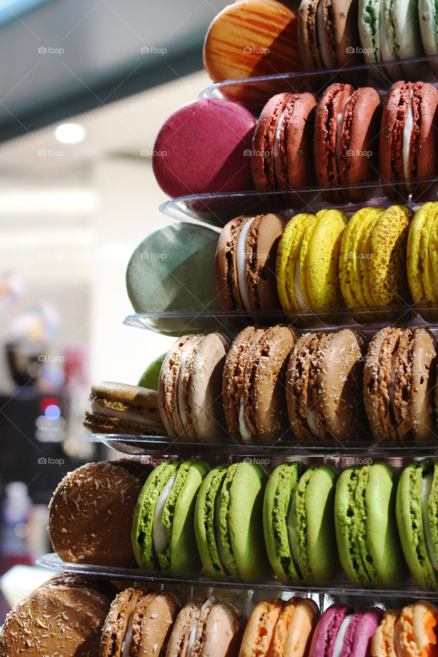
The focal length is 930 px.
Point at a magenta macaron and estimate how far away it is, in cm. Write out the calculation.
Position in the image: (204, 148)
Opposite edges: (157, 181), (252, 115)
Size in the image = sqrt((252 - 157)^2 + (181 - 115)^2) = 116 px
True size ≈ 5.1 cm
Distance = focal length * true size / size in the image = 930 * 5.1 / 116 = 40.9 cm
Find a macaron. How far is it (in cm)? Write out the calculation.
Position in the image: (256, 383)
Opposite edges: (248, 441), (263, 329)
Size in the image = sqrt((263 - 248)^2 + (441 - 329)^2) = 113 px
True size ≈ 4.4 cm
Distance = focal length * true size / size in the image = 930 * 4.4 / 113 = 36.2 cm
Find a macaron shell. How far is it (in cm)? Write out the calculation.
Position in the image: (414, 523)
Opposite edges: (408, 465), (420, 584)
Size in the image = sqrt((420 - 408)^2 + (584 - 465)^2) = 120 px
True size ≈ 4.2 cm
Distance = focal length * true size / size in the image = 930 * 4.2 / 120 = 32.5 cm
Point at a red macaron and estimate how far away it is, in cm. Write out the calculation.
Position in the image: (346, 140)
Opposite edges: (342, 199), (350, 85)
Size in the image = sqrt((350 - 342)^2 + (199 - 85)^2) = 114 px
True size ≈ 4.6 cm
Distance = focal length * true size / size in the image = 930 * 4.6 / 114 = 37.5 cm
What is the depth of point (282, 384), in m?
0.363
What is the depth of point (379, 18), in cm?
37.9
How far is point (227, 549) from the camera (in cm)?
34.8
